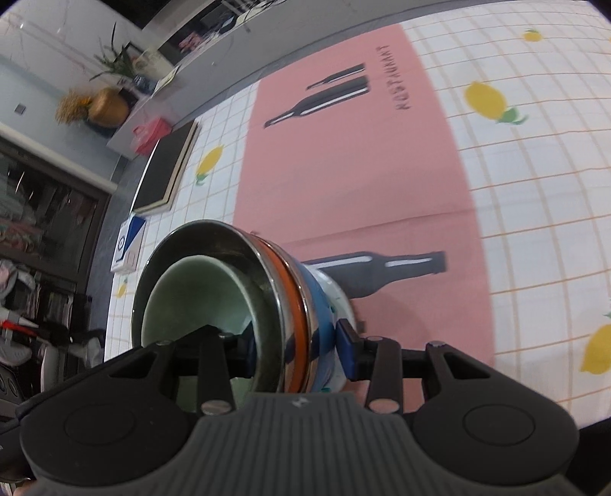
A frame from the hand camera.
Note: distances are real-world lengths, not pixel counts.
For the log: distance between the spot at <249, 189> and the spot at <535, 183>? Answer in a sentence.

It comes to 14.0 inches.

The spot at <527, 264> is it farther from camera than the spot at <122, 219>? Write 1 for yes and 0 for no.

0

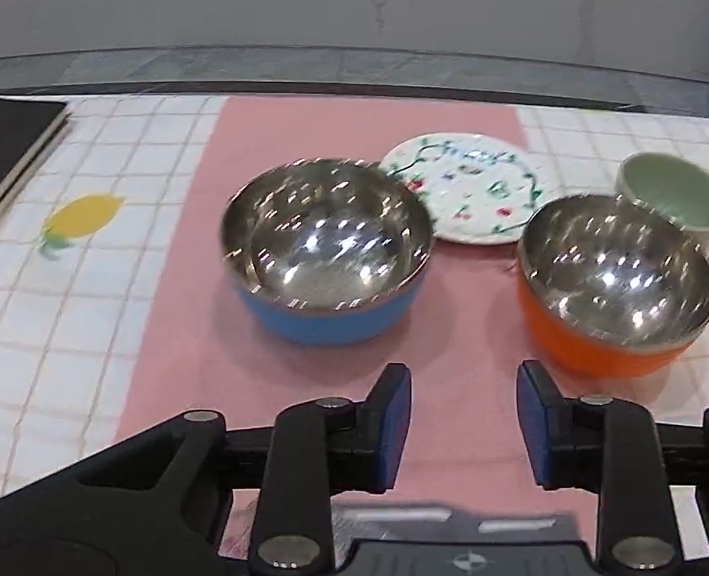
For the log: distance between the spot at <568, 251> and the spot at <612, 65>? Answer in a sentence.

It comes to 56.7 inches.

The spot at <568, 251> is it farther from camera than the spot at <612, 65>? Write 1 for yes and 0 for no.

0

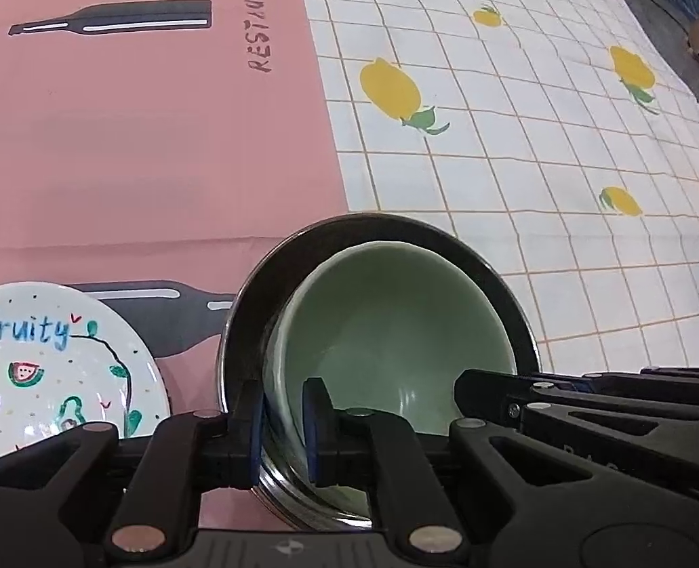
For the log: distance between the spot at <685, 326> and the spot at <76, 72>? Answer in a sentence.

It comes to 21.1 inches.

The spot at <76, 72> is it farther from camera than the spot at <649, 240>? Write 1 for yes and 0 for no.

0

